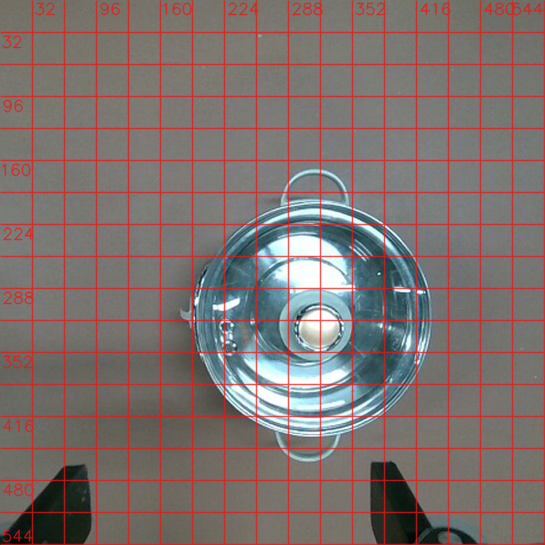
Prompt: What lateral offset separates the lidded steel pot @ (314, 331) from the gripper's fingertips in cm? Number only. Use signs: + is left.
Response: -6.2

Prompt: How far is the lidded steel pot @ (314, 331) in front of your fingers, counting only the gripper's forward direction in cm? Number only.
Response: 27.4

